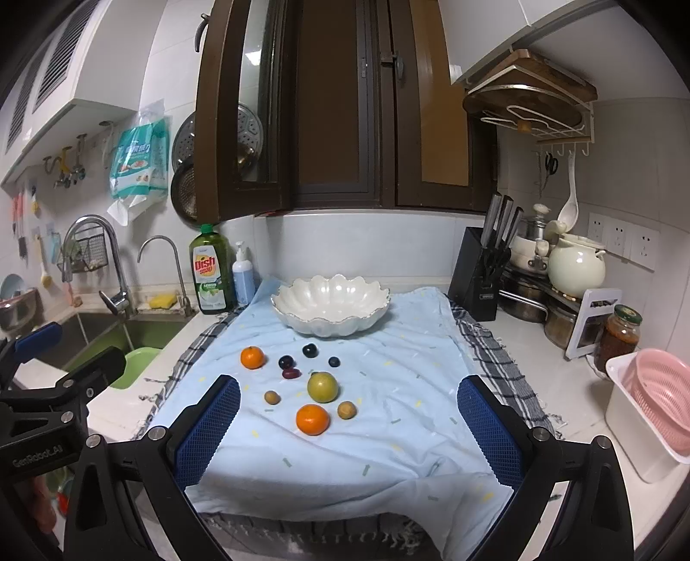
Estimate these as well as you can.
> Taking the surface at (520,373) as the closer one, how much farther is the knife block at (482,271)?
~17.1 cm.
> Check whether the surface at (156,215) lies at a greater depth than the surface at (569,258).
Yes.
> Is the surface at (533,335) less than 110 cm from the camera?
Yes.
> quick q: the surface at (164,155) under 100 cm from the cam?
Yes.
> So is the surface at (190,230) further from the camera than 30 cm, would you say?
Yes.
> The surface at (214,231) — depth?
~71.6 cm.
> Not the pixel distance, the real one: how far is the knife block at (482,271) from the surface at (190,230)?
~84.6 cm.
